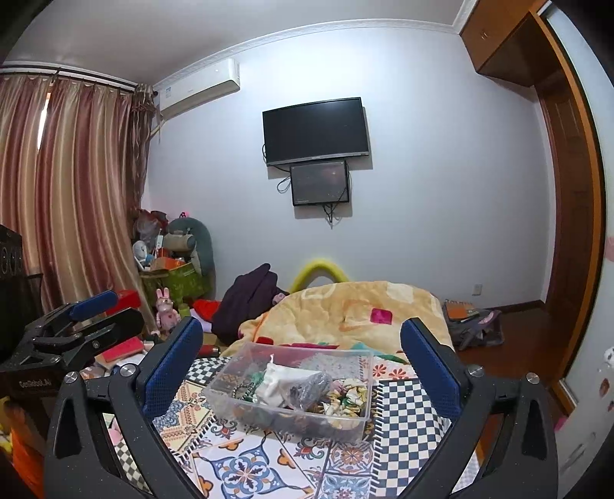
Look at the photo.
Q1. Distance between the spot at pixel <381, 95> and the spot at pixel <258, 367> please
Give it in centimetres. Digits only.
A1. 180

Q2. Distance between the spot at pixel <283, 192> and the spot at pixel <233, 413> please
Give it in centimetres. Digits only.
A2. 157

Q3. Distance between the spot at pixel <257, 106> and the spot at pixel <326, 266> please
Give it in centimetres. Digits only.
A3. 138

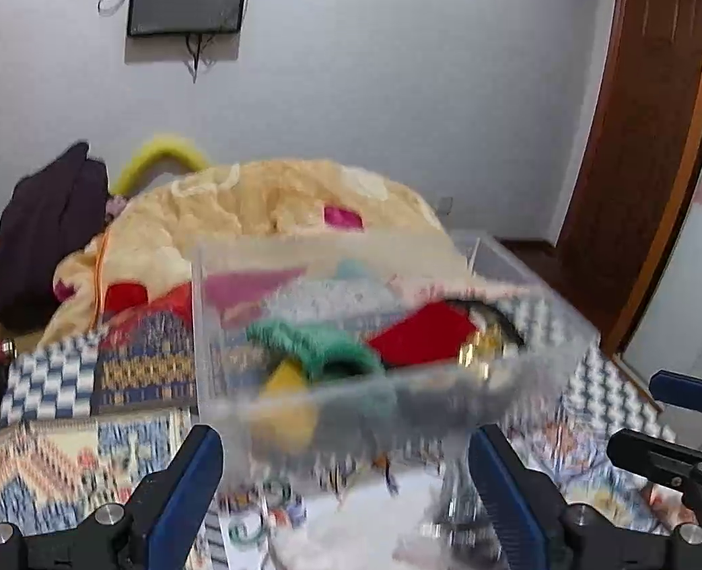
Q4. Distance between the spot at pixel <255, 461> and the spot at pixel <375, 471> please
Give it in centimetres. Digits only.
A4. 8

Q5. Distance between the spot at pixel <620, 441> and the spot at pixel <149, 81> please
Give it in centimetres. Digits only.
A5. 160

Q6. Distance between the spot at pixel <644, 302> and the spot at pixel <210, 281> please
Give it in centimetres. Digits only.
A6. 149

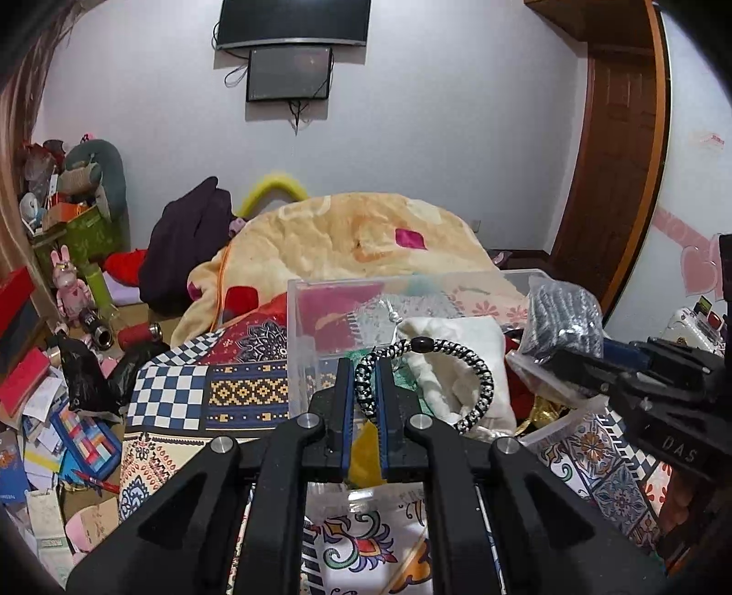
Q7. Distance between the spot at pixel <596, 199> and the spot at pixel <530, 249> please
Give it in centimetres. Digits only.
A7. 76

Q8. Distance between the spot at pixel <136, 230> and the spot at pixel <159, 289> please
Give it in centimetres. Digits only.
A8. 109

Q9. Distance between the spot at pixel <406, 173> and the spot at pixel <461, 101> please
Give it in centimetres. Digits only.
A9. 58

